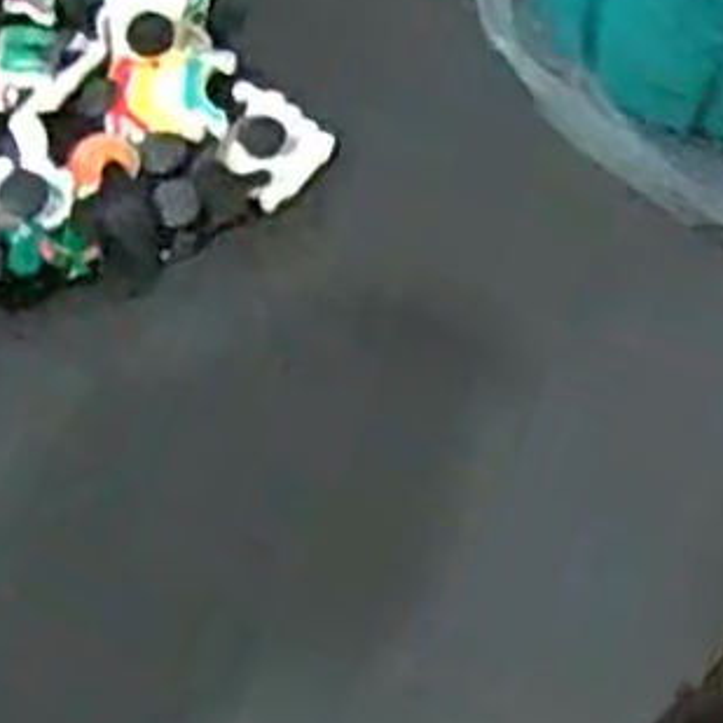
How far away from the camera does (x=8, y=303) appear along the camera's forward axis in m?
0.35

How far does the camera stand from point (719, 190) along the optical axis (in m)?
0.38

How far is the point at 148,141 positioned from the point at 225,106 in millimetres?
24

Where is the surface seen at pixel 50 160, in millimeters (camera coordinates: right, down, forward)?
(-73, -47, 363)

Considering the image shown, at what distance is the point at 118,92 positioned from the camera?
14.90 inches

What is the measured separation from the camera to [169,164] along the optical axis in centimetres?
36.8

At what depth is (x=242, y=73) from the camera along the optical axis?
0.39 meters

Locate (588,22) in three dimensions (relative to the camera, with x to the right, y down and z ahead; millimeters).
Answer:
(56, -84, 384)

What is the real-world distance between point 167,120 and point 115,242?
40 mm

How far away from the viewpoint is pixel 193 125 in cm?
37.5

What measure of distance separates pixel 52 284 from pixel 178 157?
0.04 metres

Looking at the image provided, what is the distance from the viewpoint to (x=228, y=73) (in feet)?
1.27

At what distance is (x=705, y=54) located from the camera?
0.37 meters

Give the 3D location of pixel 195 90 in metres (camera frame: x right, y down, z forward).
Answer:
(-0.041, -0.066, 0.381)

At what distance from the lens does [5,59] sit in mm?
382
